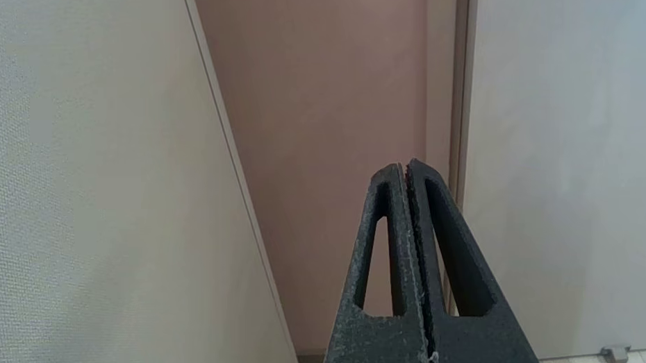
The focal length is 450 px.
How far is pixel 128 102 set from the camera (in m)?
0.314

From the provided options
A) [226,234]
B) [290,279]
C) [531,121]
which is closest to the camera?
[226,234]

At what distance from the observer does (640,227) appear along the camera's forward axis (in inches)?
24.51

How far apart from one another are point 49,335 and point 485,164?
0.512 metres

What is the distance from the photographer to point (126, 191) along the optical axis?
0.303m

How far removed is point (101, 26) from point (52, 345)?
0.188m

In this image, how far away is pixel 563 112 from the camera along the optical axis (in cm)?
53.5

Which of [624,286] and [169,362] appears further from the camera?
[624,286]

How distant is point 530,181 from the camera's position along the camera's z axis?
1.951 ft

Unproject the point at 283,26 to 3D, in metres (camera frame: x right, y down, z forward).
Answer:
(-0.046, -0.186, 0.555)

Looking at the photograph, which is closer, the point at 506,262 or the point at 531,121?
the point at 531,121

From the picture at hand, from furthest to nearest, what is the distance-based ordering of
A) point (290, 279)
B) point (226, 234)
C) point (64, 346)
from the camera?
1. point (290, 279)
2. point (226, 234)
3. point (64, 346)

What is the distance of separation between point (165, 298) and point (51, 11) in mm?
198

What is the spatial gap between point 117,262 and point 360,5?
1.290ft

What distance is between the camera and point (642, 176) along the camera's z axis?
1.886 ft

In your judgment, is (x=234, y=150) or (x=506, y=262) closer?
(x=234, y=150)

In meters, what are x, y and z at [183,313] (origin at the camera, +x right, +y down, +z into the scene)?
(-0.110, 0.105, 0.364)

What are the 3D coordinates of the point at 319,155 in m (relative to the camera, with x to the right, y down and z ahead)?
(-0.004, -0.037, 0.651)

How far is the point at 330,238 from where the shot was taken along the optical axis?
737 mm

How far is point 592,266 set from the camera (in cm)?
67.4

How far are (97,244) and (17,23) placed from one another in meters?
0.119

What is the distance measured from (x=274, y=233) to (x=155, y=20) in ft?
1.427

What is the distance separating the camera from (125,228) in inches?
11.71
